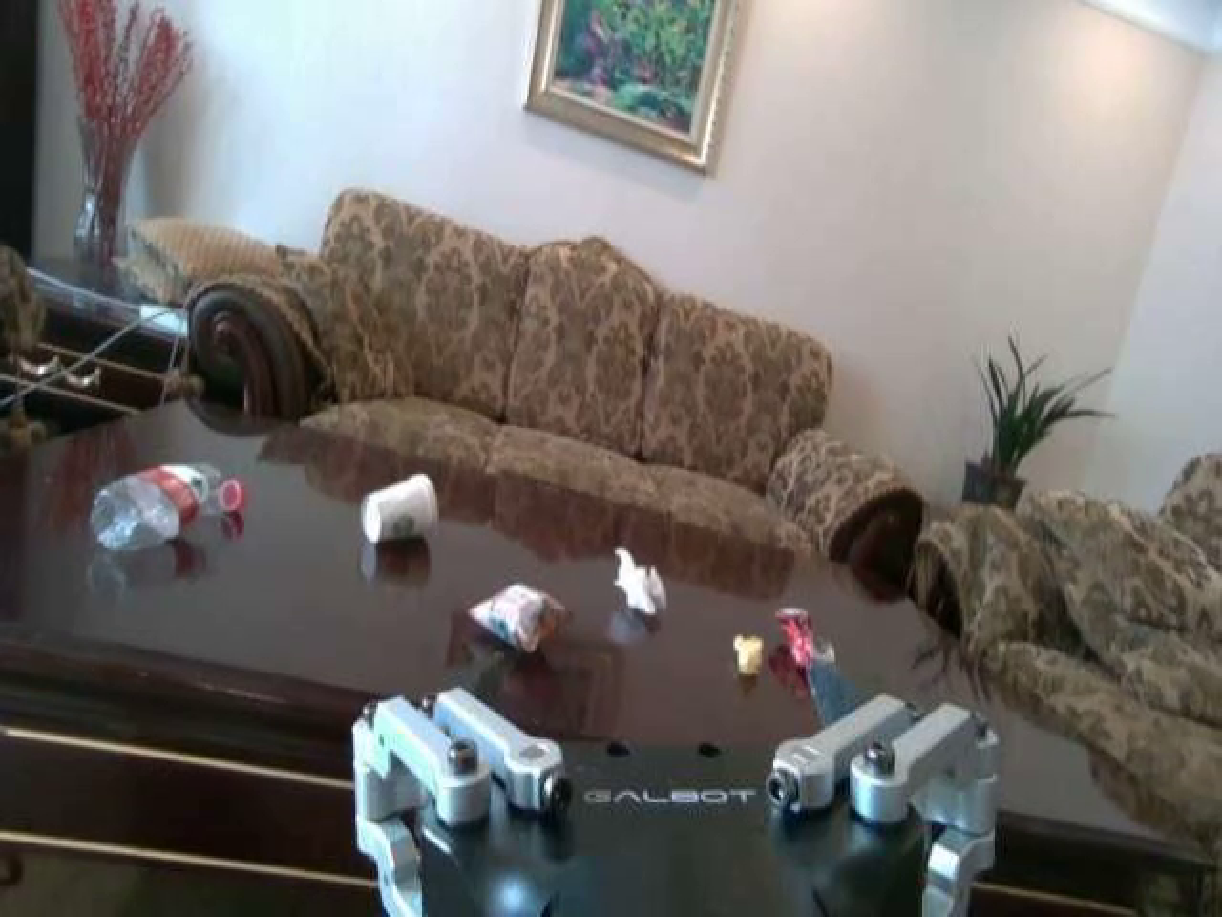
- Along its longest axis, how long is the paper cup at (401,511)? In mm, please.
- It measures roughly 115 mm.
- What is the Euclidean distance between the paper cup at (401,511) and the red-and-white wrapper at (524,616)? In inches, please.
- It comes to 11.7 in.
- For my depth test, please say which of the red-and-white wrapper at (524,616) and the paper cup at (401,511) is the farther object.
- It would be the paper cup.
